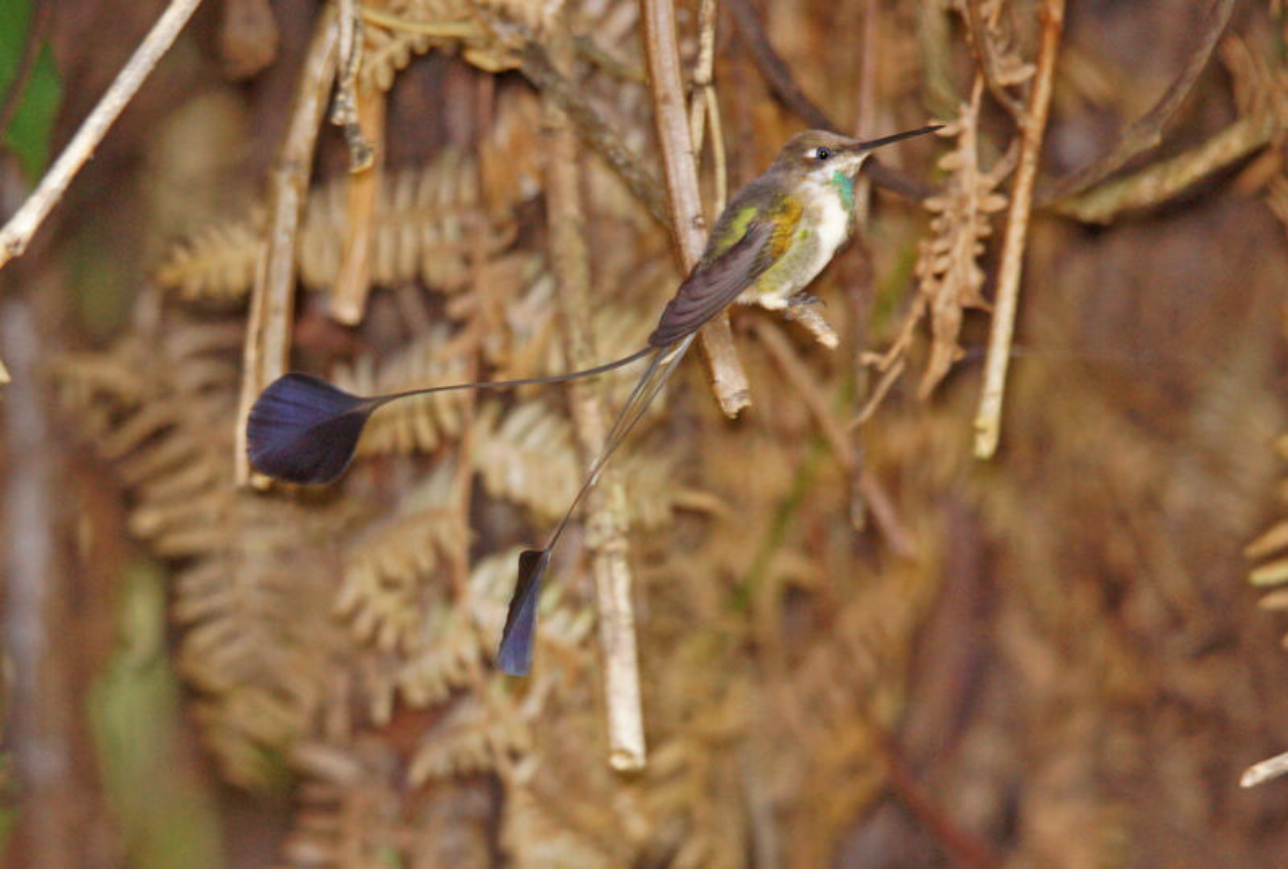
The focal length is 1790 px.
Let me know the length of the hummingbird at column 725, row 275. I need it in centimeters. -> Roughly 15.1 cm at its longest.
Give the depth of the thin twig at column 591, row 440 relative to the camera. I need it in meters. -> Depth: 0.428 m.
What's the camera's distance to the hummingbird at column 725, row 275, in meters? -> Depth: 0.346 m.
